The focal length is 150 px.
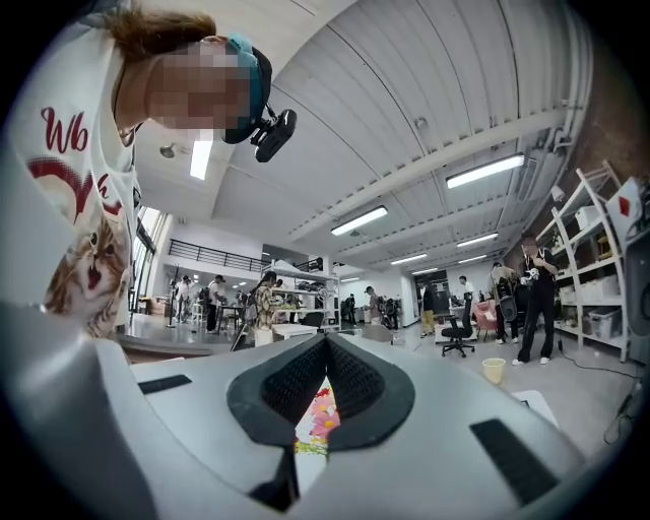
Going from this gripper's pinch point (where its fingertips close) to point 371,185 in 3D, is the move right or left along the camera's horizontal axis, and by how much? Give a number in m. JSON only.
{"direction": "right", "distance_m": 0.713}

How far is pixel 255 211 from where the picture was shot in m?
2.991

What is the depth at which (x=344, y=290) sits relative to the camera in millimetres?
5317

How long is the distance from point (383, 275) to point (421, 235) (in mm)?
1848

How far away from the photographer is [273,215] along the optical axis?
318.9 cm

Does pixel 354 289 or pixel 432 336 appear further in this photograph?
pixel 354 289

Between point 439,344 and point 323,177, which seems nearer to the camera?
point 323,177

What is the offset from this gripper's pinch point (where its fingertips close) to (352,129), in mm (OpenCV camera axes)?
(299, -1564, 1370)

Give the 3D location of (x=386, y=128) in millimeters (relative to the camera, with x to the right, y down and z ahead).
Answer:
(688, -1533, 1425)

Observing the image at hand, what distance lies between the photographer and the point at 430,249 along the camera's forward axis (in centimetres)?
492.0

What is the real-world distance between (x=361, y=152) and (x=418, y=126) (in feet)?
2.627

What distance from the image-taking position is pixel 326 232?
395.5cm

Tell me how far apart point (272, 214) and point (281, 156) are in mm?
1504

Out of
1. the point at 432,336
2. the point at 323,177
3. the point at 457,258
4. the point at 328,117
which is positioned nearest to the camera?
the point at 328,117

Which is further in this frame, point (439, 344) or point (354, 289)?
point (354, 289)

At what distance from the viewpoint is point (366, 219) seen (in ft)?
8.705

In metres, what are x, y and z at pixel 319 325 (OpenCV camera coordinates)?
(-0.158, 1.240, 2.705)

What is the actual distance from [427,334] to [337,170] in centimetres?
494.7

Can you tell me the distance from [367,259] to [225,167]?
15.709 ft

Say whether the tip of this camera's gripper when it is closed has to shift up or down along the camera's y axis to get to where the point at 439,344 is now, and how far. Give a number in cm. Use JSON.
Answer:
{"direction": "down", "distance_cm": 194.3}

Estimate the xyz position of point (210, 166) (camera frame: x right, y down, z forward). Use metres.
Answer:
(-1.594, -1.259, 1.602)

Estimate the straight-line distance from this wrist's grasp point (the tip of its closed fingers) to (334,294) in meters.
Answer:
4.155

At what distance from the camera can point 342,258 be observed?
201.75 inches

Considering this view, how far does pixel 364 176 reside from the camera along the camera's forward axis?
2.187 meters

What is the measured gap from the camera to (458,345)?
6.869ft

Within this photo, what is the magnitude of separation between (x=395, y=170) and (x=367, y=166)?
45.4cm

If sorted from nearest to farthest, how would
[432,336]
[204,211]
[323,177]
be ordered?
[323,177] < [204,211] < [432,336]
